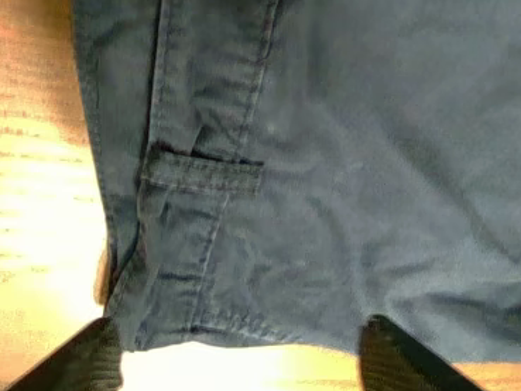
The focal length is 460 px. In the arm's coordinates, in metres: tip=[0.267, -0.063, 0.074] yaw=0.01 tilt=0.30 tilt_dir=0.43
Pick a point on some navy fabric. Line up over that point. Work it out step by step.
Navy fabric: at (386, 93)
Where the gripper would land: (178, 197)
Offset right in the image ≈ 0.082 m
Offset up in the image ≈ 0.036 m
Image right, in the arm's axes = (cos(yaw), sin(yaw)) = (cos(0.01), sin(0.01)) = (1.000, 0.010)
Image up, in the arm's axes = (-sin(yaw), cos(yaw)) = (-0.010, 1.000)
Move = offset right * image right + offset up * image up = 0.082 * (1.000, 0.010) + 0.036 * (-0.010, 1.000) = (0.082, 0.037) m
New position = tip + move = (0.267, -0.063) + (0.082, 0.037) = (0.349, -0.026) m
Length of the move = sqrt(0.082^2 + 0.037^2) = 0.090 m
Lined up to begin with (within 0.02 m)? 0.090 >= 0.02, so no
